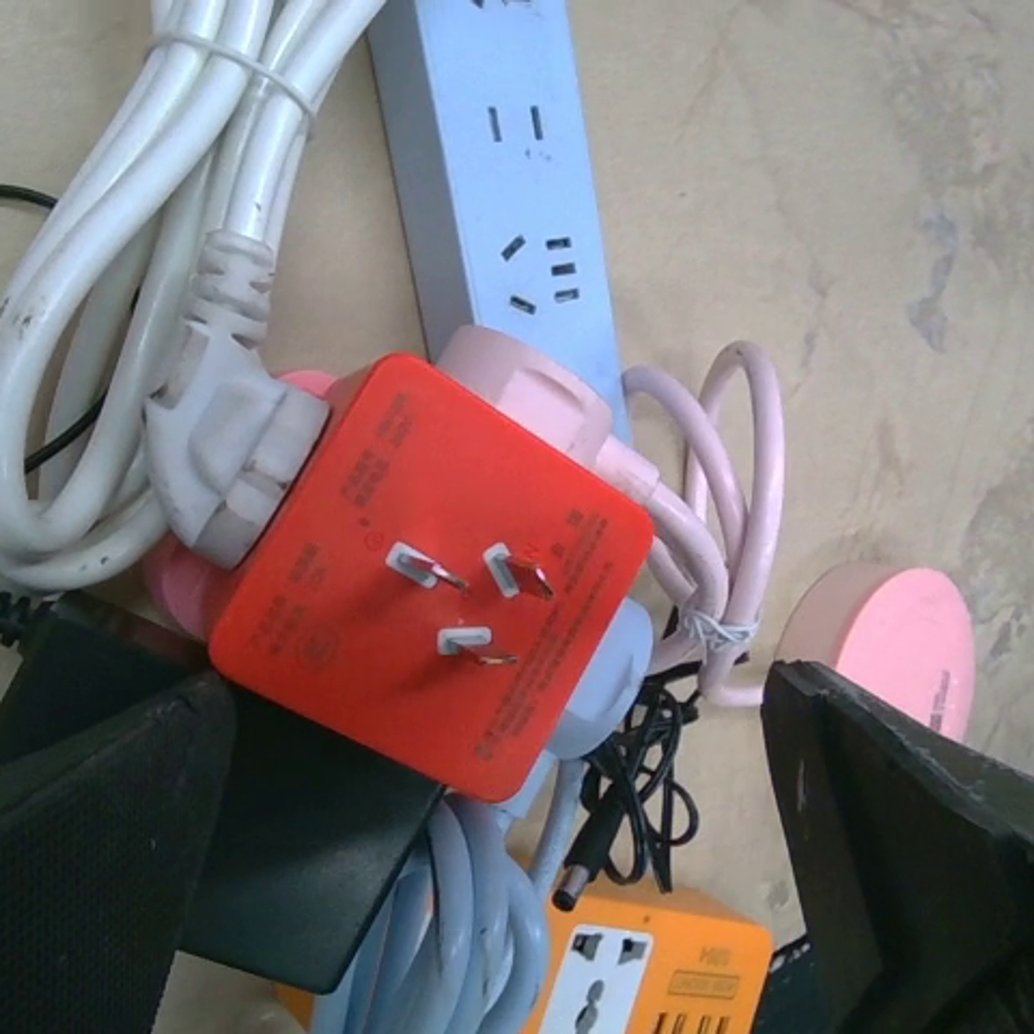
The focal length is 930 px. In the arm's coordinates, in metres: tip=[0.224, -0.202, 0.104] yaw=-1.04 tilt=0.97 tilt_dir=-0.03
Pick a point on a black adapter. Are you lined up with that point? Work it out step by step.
Black adapter: pixel (326, 806)
Going straight down, the gripper lands at: (509, 676)
Offset right in the image ≈ -0.023 m
Offset up in the image ≈ -0.023 m
Image right, in the arm's axes = (cos(yaw), sin(yaw)) = (cos(-1.04), sin(-1.04)) = (0.506, -0.862)
Image up, in the arm's axes = (-sin(yaw), cos(yaw)) = (0.862, 0.506)
Move = offset right × image right + offset up × image up = -0.023 × (0.506, -0.862) + (-0.023) × (0.862, 0.506) = (-0.031, 0.008) m
Goal = tip + move = (0.224, -0.202) + (-0.031, 0.008) = (0.193, -0.194) m
Length of the move = √((-0.031)² + 0.008²) = 0.032 m
Lined up (within 0.02 m)? 0.032 ≥ 0.02, so no
